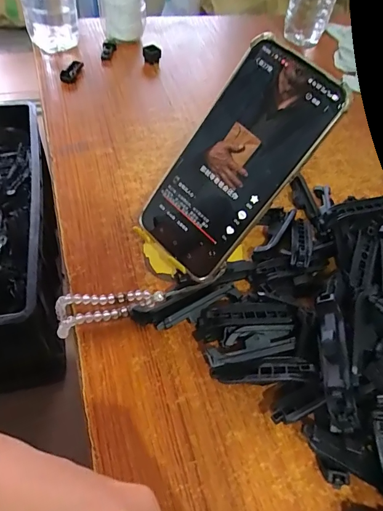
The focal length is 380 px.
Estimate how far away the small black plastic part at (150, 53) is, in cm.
53.6
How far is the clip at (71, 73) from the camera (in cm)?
49.8
